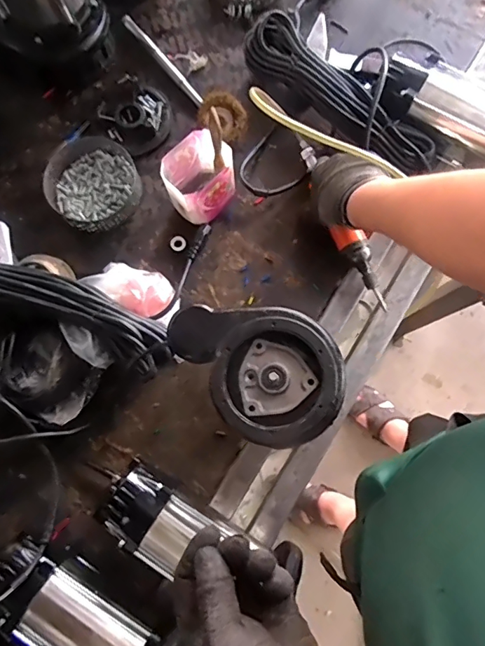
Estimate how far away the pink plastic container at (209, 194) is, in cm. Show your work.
Endpoints: (197, 129), (197, 225)
True size ~ 13.5 cm
Size in the image = 225 - 129 = 96 px
Focal length ~ 460 px
Distance = focal length * true size / size in the image = 460 * 13.5 / 96 = 64.7 cm
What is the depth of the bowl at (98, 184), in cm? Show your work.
Endpoints: (42, 185), (142, 185)
True size ~ 15.1 cm
Size in the image = 142 - 42 = 100 px
Distance = focal length * true size / size in the image = 460 * 15.1 / 100 = 69.5 cm
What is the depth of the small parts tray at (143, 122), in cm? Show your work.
Endpoints: (121, 142), (169, 103)
True size ~ 9.6 cm
Size in the image = sqrt((169 - 121)**2 + (142 - 103)**2) = 62 px
Distance = focal length * true size / size in the image = 460 * 9.6 / 62 = 71.2 cm
